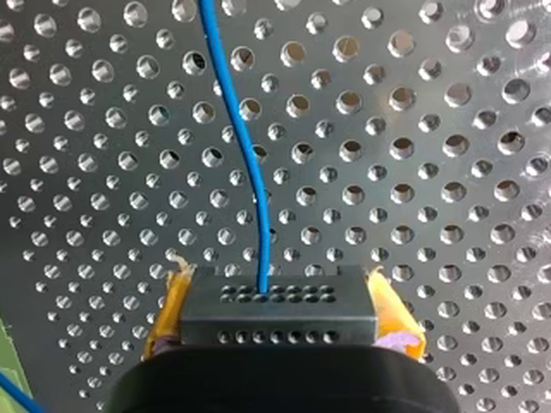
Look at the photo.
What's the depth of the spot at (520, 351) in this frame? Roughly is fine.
25 centimetres
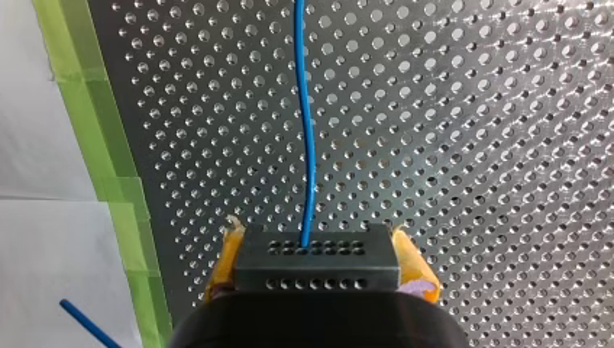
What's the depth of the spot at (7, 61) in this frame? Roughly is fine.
39 centimetres
